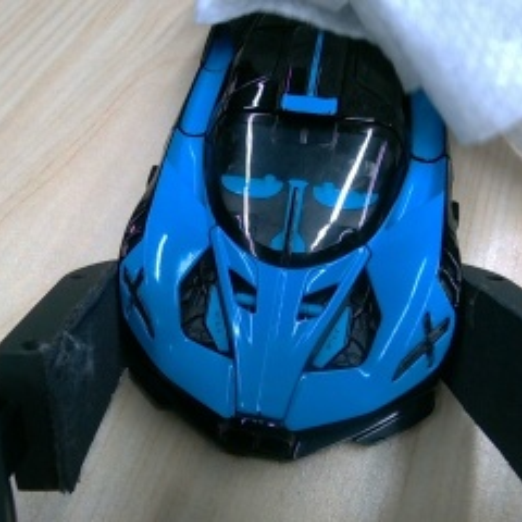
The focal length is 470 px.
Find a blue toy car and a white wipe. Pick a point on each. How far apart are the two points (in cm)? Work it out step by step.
Blue toy car: at (290, 266), depth ≈ 8.2 cm
White wipe: at (520, 68), depth ≈ 9.2 cm
Offset across the image ≈ 6.0 cm
Depth offset = 9.2 - 8.2 = 1.0 cm
Straight-line distance = sqrt(offset across the image^2 + depth offset^2) = sqrt(6.0^2 + 1.0^2) = 6.1 cm
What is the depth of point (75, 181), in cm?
13.5
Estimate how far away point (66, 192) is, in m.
0.133
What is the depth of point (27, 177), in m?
0.137
